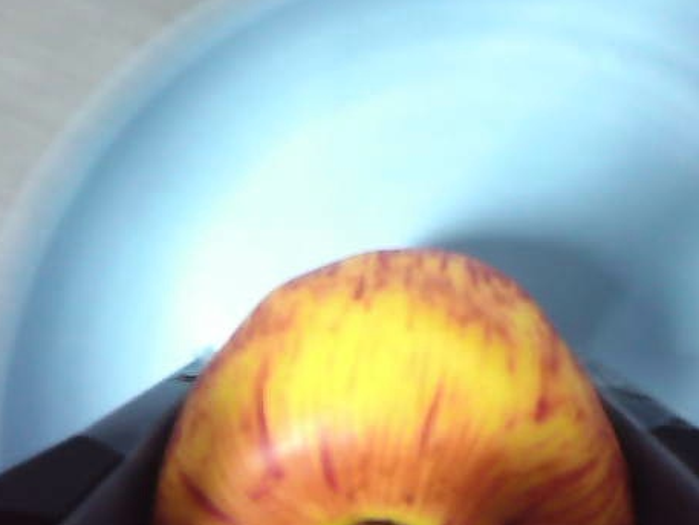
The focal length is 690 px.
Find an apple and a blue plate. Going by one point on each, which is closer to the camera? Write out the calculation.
Apple: at (398, 403), depth: about 7.9 cm
Blue plate: at (577, 107), depth: about 14.9 cm
Compare the depths: 7.9 < 14.9
Closer to the camera: apple
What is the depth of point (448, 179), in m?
0.157
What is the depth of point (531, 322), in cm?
9.3
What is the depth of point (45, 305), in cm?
15.2
